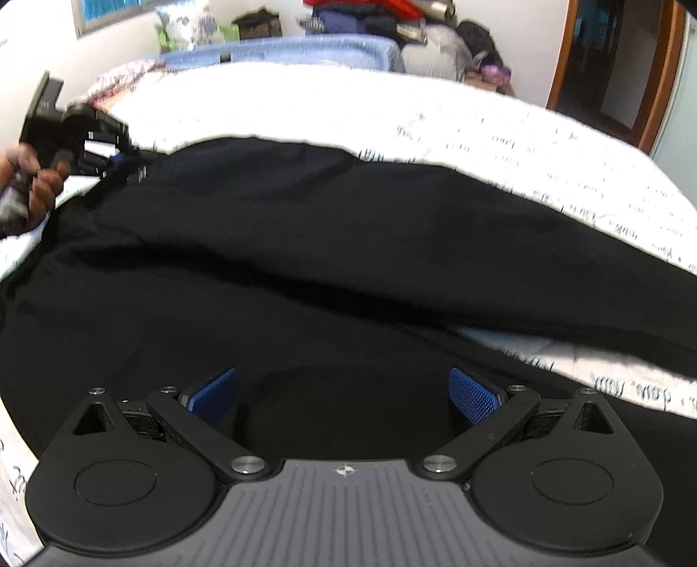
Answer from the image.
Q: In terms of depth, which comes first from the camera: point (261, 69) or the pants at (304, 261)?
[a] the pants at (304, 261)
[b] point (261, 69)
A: a
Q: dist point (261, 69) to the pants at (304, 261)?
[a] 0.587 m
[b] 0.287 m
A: a
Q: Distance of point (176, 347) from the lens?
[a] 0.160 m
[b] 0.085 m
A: a
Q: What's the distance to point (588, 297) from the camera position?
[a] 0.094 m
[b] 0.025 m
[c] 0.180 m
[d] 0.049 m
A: c
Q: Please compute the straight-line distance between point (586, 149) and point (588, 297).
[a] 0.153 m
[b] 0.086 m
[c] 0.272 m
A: c
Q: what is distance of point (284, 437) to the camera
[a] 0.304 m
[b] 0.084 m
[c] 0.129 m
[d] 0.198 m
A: c
